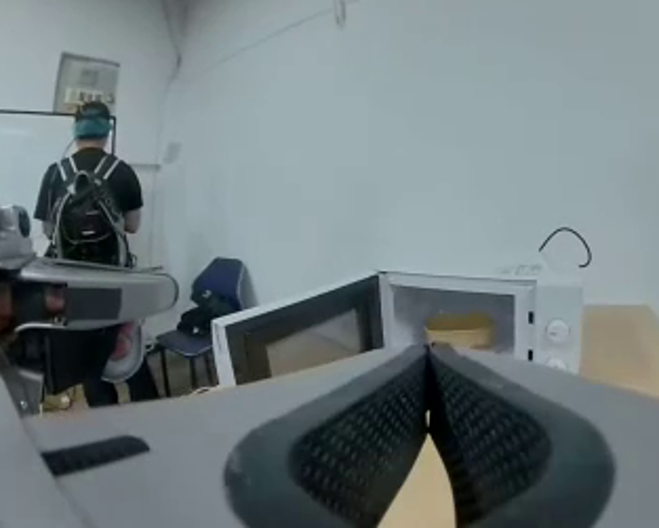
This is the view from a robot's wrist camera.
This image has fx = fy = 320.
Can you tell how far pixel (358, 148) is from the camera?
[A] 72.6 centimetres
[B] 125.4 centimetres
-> B
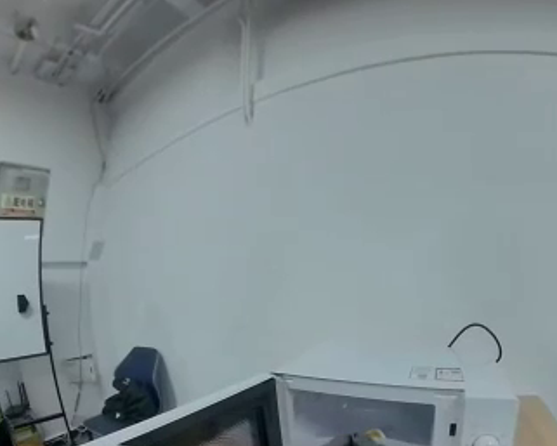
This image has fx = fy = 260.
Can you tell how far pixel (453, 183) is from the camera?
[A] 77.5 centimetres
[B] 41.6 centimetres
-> A
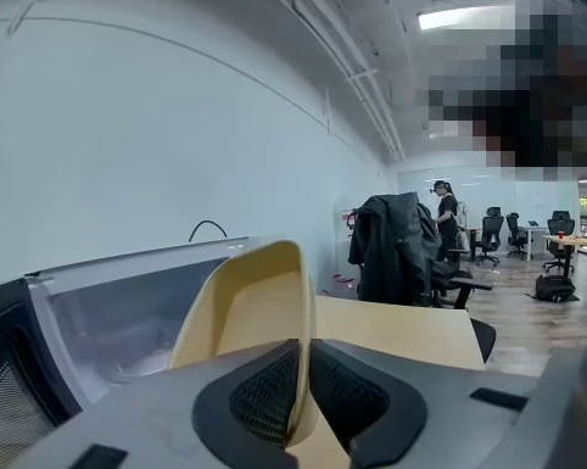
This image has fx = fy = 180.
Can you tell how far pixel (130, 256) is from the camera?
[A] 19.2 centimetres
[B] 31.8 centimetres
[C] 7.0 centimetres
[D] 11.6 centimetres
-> A
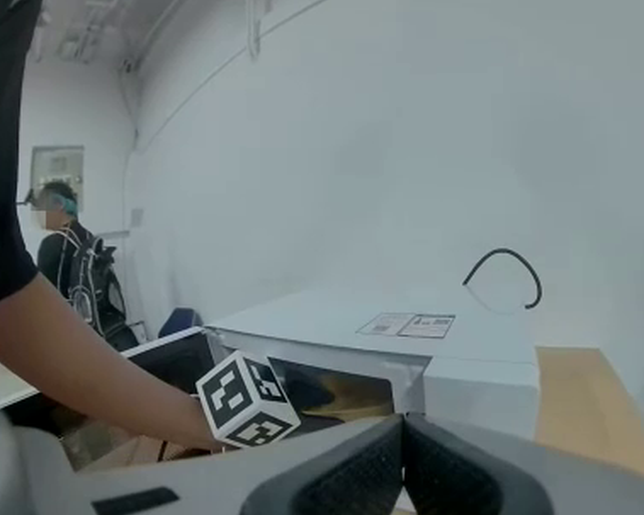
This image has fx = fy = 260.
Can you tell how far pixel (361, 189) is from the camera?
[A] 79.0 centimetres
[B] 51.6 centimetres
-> A
